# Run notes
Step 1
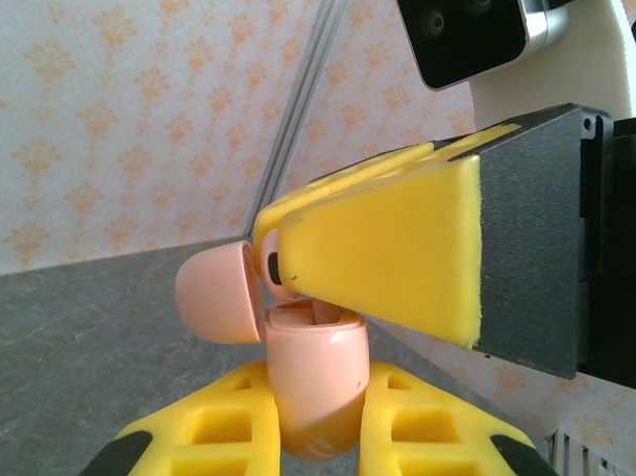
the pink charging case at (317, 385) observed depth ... 7 cm
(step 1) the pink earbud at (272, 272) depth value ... 8 cm
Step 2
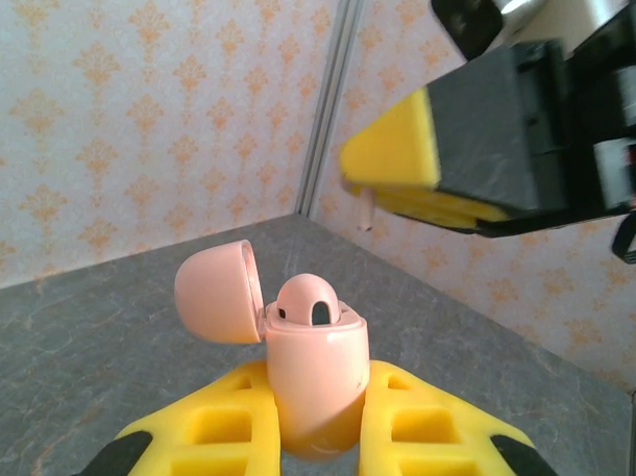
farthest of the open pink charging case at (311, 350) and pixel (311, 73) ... Pixel (311, 73)
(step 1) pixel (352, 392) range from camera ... 7 cm
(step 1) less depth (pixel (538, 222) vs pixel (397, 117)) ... Pixel (538, 222)
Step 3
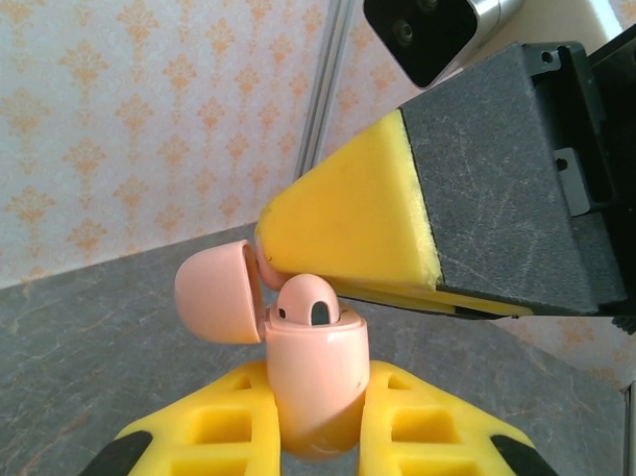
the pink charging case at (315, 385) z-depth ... 7 cm
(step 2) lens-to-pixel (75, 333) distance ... 49 cm
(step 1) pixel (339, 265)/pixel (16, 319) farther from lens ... Pixel (16, 319)
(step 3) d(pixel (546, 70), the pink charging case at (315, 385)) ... 9 cm
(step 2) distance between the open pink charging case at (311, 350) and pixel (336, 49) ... 88 cm
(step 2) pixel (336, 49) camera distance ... 85 cm
